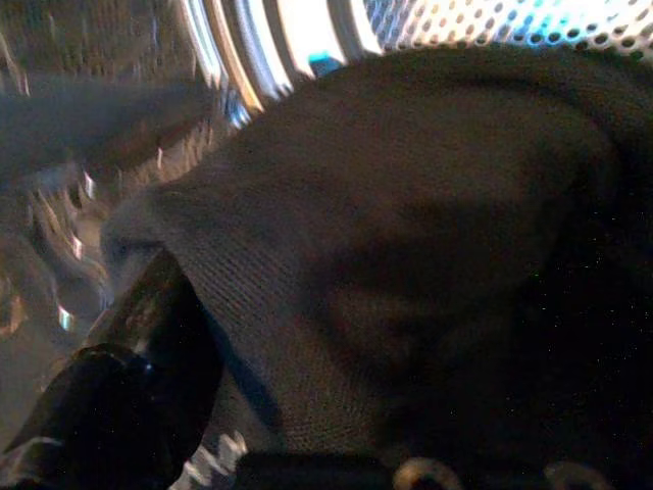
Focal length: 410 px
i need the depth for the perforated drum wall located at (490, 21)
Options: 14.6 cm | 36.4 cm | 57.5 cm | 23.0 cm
36.4 cm
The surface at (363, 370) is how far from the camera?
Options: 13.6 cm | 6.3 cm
6.3 cm
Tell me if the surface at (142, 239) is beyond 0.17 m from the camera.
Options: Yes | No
No
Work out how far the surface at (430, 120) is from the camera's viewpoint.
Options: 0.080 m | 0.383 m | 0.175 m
0.080 m
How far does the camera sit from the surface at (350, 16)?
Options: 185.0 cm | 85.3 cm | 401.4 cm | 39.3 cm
39.3 cm
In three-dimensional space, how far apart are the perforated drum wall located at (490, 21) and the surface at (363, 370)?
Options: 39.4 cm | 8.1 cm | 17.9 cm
39.4 cm
